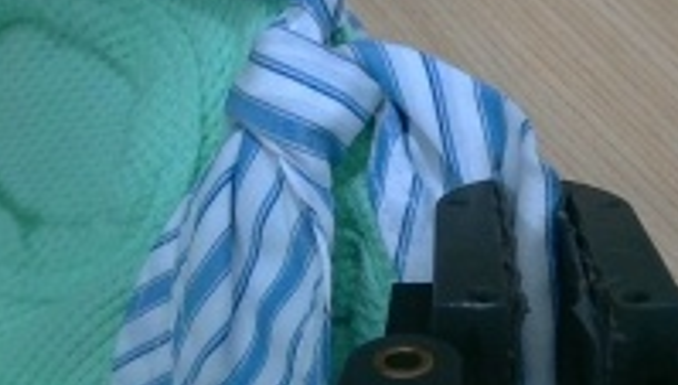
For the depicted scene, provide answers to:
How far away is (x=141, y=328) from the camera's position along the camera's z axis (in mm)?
108

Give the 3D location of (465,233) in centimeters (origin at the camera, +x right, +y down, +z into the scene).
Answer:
(1.4, 0.5, 8.1)

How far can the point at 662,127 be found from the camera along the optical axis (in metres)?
0.162

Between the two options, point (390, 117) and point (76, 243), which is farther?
point (76, 243)

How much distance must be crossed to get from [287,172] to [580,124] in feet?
0.305

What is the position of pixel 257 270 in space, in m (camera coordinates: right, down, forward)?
(-0.010, 0.010, 0.098)

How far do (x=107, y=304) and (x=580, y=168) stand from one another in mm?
100

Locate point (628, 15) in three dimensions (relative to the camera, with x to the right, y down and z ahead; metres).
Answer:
(0.072, -0.045, 0.177)

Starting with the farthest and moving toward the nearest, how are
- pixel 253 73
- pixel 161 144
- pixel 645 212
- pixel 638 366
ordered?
pixel 645 212
pixel 161 144
pixel 253 73
pixel 638 366

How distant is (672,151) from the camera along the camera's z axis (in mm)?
159

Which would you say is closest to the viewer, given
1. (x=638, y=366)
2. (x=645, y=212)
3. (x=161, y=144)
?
(x=638, y=366)

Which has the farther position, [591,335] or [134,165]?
[134,165]

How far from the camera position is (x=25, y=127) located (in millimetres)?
143

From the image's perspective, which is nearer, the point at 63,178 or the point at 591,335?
the point at 591,335

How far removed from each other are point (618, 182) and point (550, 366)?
0.086 meters

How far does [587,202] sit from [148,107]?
72mm

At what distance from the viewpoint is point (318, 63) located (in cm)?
9.4

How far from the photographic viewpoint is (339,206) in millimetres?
99

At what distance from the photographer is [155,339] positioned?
0.106m

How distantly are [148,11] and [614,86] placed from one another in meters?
0.104

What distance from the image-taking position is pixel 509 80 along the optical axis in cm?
17.2

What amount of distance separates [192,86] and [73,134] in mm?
28

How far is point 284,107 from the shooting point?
9.5 centimetres
